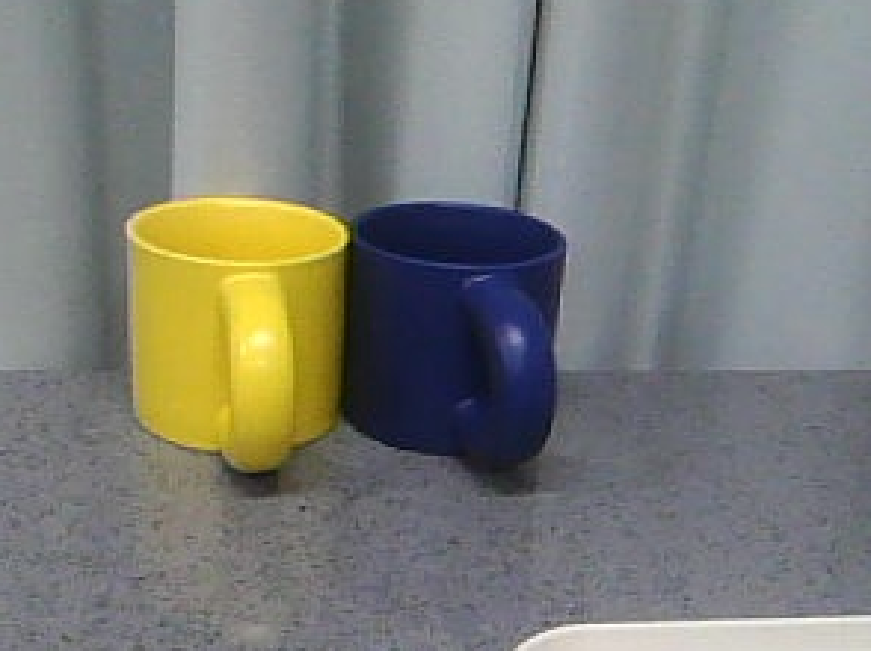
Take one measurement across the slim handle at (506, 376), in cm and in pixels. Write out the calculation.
True size ≈ 7.0 cm
Edge pixels: (506, 282), (506, 466)
Apparent size = 466 − 282 = 184 px
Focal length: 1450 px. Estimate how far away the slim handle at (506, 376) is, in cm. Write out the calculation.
Distance from the camera = focal length × true size / apparent size = 1450 × 7.0 / 184 = 55.2 cm
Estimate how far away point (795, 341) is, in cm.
68.8
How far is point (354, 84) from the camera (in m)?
0.634
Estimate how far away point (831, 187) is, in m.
0.653
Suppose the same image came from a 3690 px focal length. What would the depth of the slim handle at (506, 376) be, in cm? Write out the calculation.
Distance from the camera = focal length × true size / apparent size = 3690 × 7.0 / 184 = 140.4 cm
